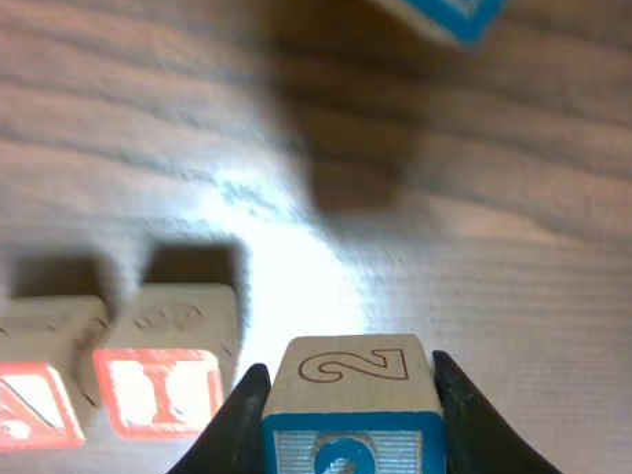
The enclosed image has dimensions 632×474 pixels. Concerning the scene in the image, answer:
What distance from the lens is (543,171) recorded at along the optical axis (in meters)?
0.122

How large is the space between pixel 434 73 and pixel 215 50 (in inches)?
2.14

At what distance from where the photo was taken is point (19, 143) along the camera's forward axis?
0.391 ft

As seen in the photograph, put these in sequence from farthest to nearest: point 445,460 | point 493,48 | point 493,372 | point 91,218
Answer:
point 493,372
point 91,218
point 493,48
point 445,460

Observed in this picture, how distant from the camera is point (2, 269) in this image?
13.6cm

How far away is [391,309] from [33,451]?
144mm

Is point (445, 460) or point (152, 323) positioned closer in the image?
point (445, 460)

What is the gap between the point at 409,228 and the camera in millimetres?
130

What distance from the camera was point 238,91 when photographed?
0.113 meters

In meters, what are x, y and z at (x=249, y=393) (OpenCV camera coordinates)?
(-0.012, 0.028, 0.080)

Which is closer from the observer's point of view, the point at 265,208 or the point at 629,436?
the point at 265,208

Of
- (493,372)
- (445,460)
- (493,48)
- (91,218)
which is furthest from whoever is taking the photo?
(493,372)

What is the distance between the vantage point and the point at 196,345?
114mm

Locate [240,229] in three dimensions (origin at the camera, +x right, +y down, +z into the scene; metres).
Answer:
(-0.022, -0.002, 0.130)

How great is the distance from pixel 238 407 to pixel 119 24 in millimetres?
91

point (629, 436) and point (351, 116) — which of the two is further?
point (629, 436)

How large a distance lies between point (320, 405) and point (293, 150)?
0.069 metres

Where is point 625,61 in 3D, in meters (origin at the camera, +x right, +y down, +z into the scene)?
(0.079, -0.045, 0.109)

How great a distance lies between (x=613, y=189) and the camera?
12.5cm

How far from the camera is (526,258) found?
0.442ft

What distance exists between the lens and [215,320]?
4.92 inches

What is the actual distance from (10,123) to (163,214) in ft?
0.142

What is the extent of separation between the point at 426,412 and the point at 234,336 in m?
0.076
